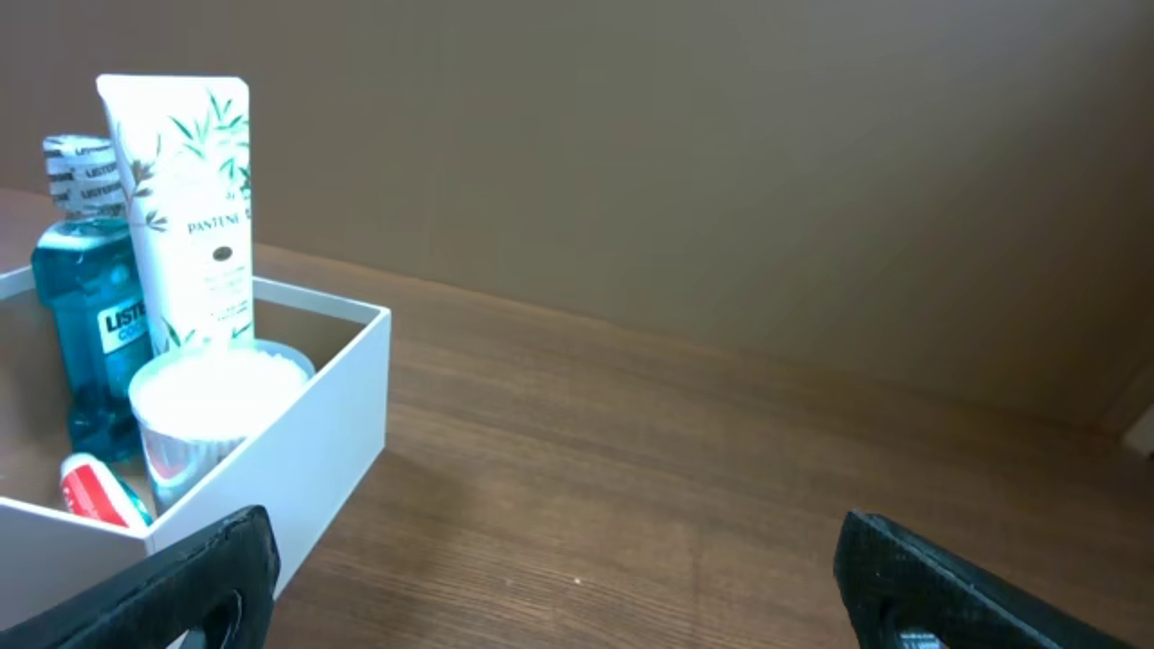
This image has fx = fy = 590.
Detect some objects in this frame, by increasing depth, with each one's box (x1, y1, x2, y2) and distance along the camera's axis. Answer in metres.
clear round plastic container: [128, 341, 316, 516], 0.259 m
white pantene tube: [97, 74, 254, 353], 0.274 m
blue mouthwash bottle: [31, 135, 151, 462], 0.274 m
white box: [0, 267, 391, 629], 0.275 m
red and white toothpaste tube: [61, 452, 151, 530], 0.280 m

